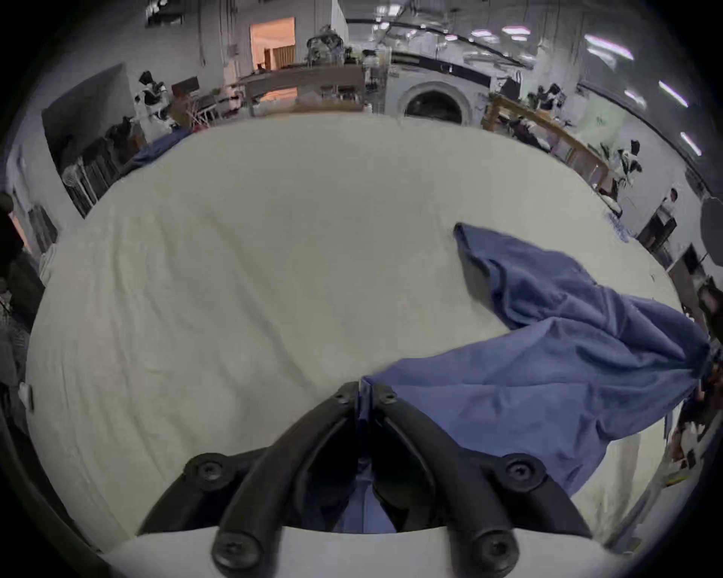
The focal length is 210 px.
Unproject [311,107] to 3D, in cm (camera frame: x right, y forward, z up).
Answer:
(-35.3, 111.6, 127.4)

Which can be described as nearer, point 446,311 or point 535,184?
point 446,311

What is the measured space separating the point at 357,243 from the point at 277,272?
0.259 ft

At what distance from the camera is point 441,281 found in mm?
183

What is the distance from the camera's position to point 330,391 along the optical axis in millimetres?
132

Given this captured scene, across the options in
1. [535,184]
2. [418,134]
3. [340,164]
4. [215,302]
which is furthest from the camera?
[418,134]

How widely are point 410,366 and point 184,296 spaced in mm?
207

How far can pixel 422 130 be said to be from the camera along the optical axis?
0.445 meters

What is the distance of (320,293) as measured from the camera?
170 millimetres

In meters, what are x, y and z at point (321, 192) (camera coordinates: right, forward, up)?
(-0.050, 0.244, 0.120)

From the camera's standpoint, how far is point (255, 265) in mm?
180

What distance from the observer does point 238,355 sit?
0.138 metres

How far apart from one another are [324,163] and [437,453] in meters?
0.353

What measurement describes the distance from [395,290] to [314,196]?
154mm

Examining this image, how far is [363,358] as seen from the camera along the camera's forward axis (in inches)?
5.74

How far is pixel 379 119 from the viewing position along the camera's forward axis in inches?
18.83

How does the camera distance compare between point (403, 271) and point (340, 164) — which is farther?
point (340, 164)

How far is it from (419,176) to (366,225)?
146 millimetres

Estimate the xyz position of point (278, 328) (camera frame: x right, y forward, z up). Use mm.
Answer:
(-63, 152, -29)

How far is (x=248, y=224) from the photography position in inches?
8.22

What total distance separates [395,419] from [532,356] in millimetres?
156

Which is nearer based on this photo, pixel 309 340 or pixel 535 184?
pixel 309 340

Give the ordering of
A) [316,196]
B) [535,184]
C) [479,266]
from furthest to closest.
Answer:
[535,184]
[316,196]
[479,266]
